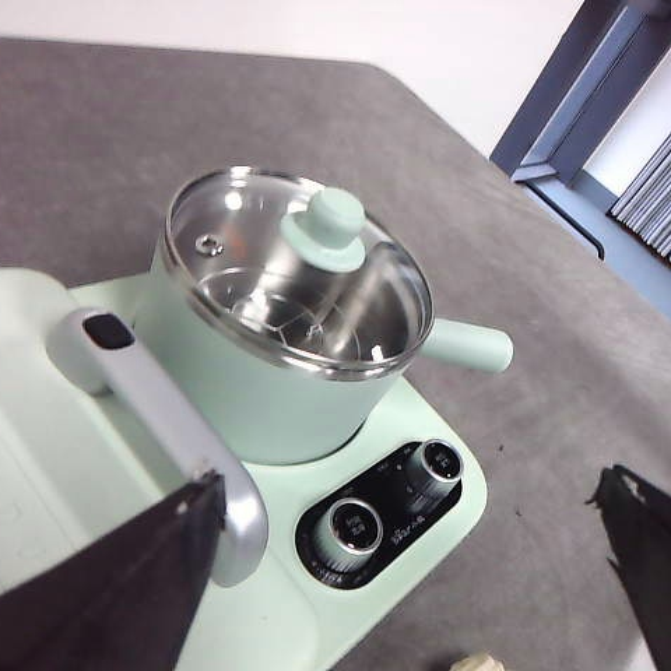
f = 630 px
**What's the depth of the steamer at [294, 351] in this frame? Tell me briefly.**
Around 0.305 meters.

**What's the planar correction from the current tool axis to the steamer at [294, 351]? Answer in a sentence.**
Move the gripper 0.059 meters to the left and 0.043 meters down.

